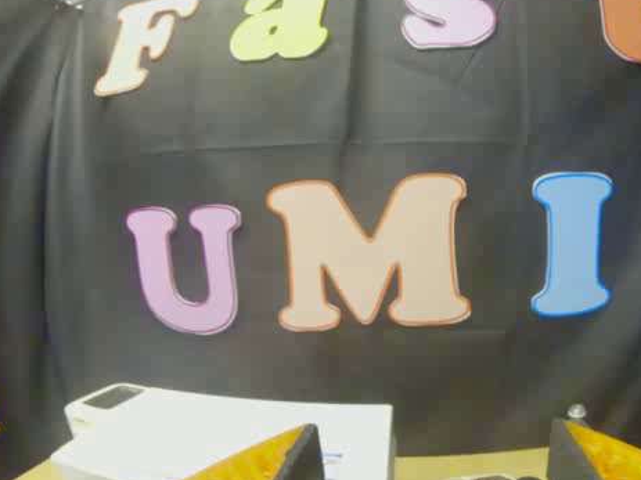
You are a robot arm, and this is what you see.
> When you look at this picture and think about how far things are from the camera, which would you say is nearer, the surface at (105, 339) or the surface at (583, 148)?
The surface at (583, 148) is nearer the lens.
> What's the depth to the surface at (215, 270)?
I'd say 843mm.
> Camera-to-surface at (439, 364) range?
Its depth is about 770mm.
